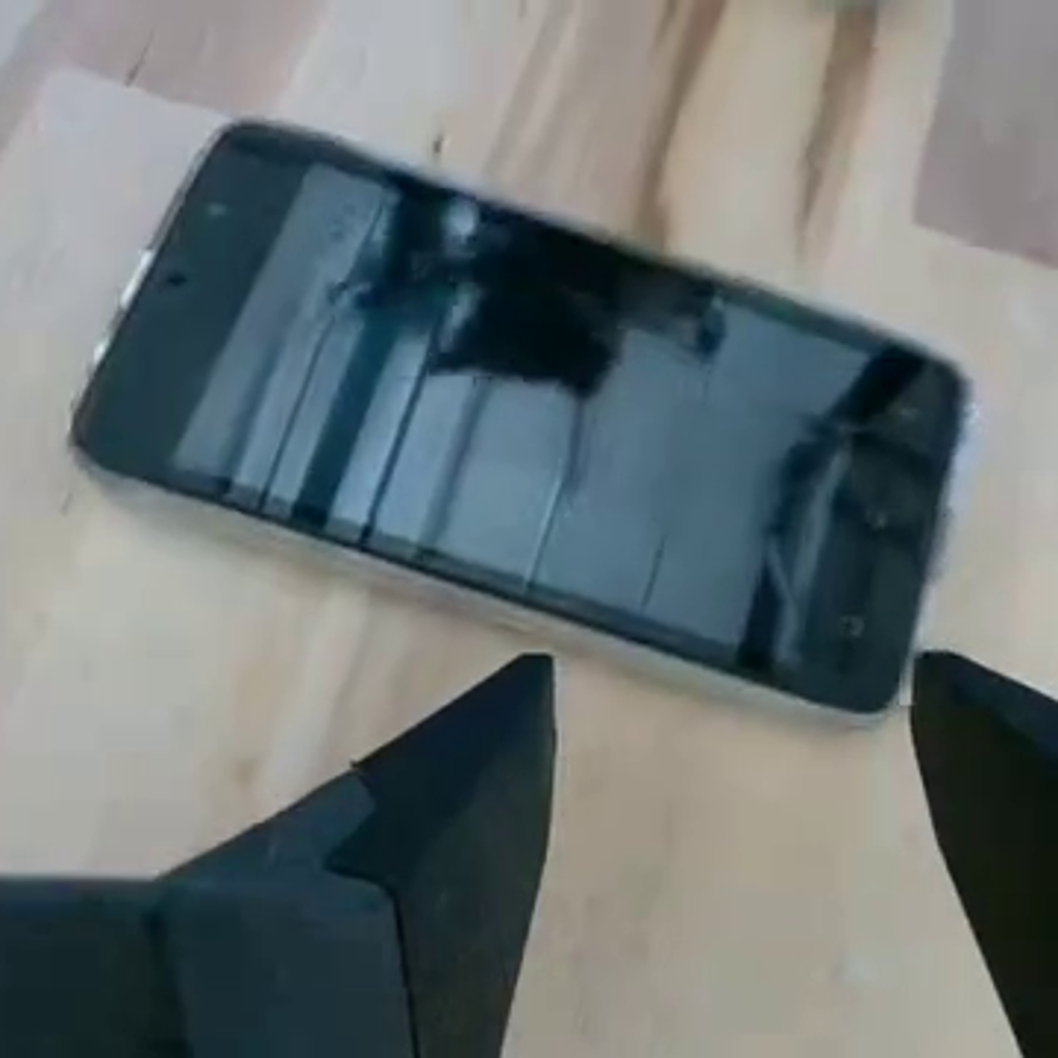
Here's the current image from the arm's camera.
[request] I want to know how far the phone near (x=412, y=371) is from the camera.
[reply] about 17.7 cm
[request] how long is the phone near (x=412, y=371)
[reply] about 15.8 cm
